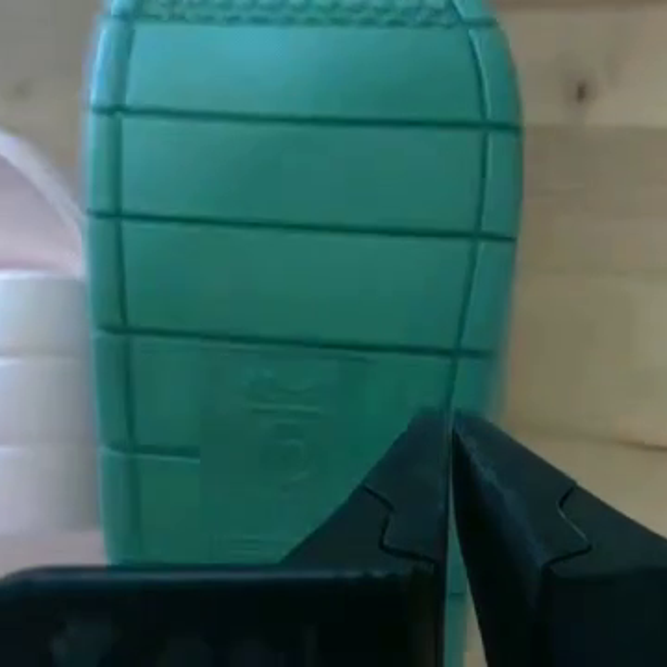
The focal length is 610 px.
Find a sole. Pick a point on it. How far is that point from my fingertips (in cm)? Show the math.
Where the fingertips would meet: at (465, 437), depth ≈ 10.9 cm
Sole: at (306, 169), depth ≈ 11.7 cm
Forward = object depth − fingertip depth = 11.7 − 10.9 = 0.8 cm
Right of the fingertips ≈ -3.0 cm
Down from the fingertips ≈ -5.0 cm
Distance = √(forward² + right² + down²) = √(0.8² + (-3.0)² + (-5.0)²) = 5.9 cm
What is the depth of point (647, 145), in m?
0.169
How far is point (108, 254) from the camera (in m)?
0.121
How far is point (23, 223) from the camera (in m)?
0.183
